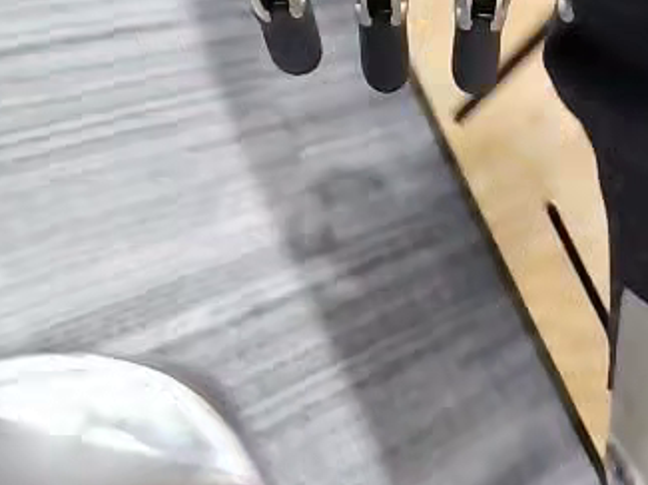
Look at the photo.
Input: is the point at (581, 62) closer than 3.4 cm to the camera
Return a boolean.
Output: False
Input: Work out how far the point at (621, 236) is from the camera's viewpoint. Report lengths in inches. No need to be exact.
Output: Close to 3 in.
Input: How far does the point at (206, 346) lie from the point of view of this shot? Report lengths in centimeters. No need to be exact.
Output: Maybe 58 cm.
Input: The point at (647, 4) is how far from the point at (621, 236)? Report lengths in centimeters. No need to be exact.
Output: Around 4 cm, point to point.
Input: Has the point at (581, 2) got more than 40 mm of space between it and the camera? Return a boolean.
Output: True
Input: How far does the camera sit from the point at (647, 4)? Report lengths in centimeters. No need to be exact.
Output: About 6 cm from the camera.
